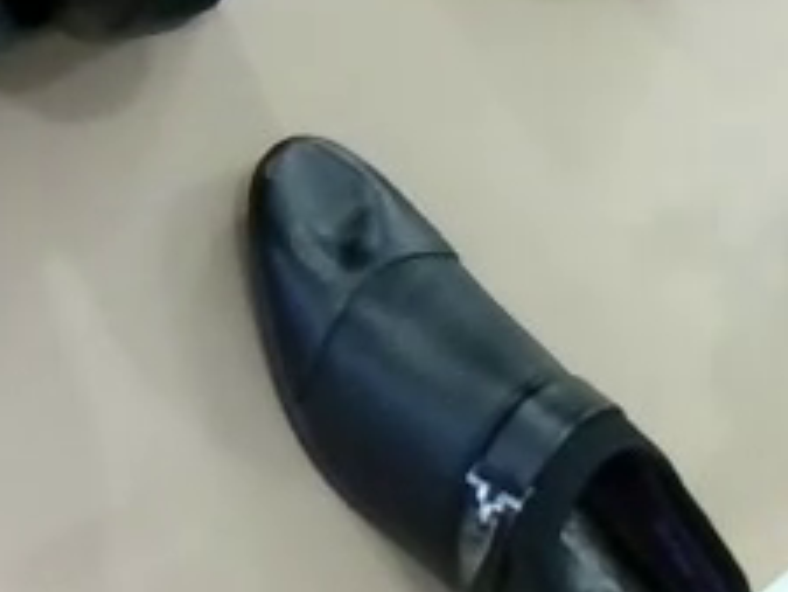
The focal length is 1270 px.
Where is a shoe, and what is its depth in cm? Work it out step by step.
Location: (432, 415)
Edges: (380, 531), (556, 366)
Size in pixels = √((556 − 380)² + (531 − 366)²) = 241 px
Physical size ≈ 9.3 cm
Depth = focal length × physical size / size in pixels = 1270 × 9.3 / 241 = 49.0 cm
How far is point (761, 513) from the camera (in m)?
0.58
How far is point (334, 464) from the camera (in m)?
0.48
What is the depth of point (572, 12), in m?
0.59
